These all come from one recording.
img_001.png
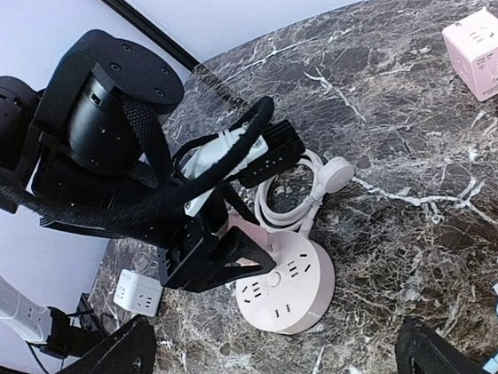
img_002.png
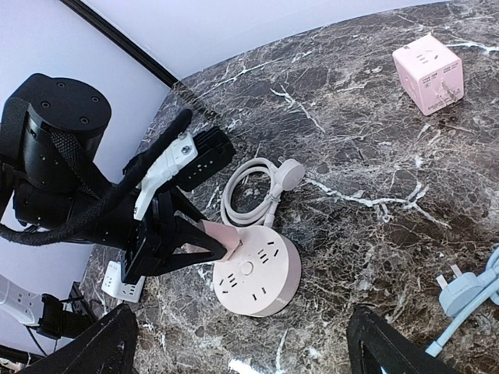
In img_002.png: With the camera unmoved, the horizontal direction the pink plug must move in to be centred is left.
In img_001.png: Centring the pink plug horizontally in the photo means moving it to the left.
